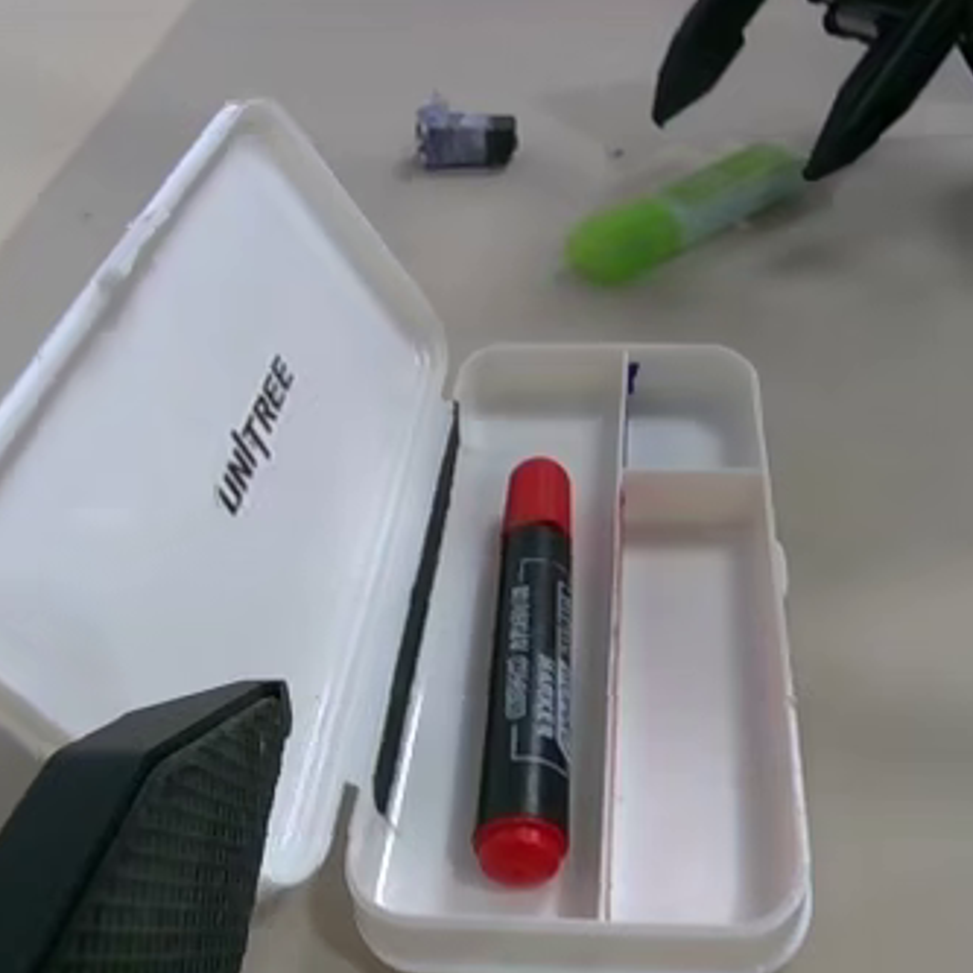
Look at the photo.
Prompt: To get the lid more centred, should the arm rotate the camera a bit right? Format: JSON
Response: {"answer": "no"}

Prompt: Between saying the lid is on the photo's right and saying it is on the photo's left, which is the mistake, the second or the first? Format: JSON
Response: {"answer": "the first"}

